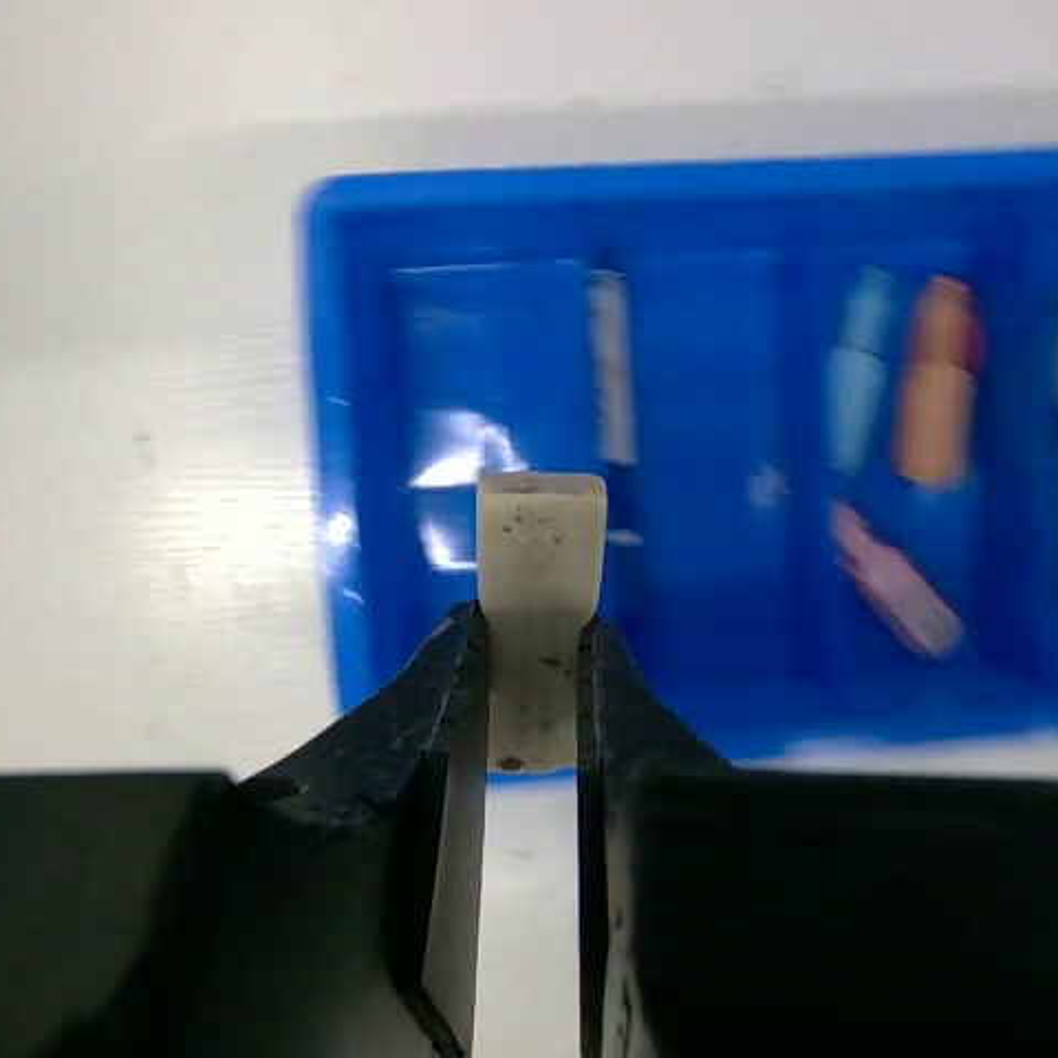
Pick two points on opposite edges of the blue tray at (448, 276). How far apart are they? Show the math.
Physical size ≈ 18.9 cm
Opposite edges: (789, 161), (811, 732)
Size in pixels = √((811 − 789)² + (732 − 161)²) = 571 px
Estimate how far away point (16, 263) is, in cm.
33.8
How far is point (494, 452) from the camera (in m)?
0.35
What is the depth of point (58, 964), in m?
0.03
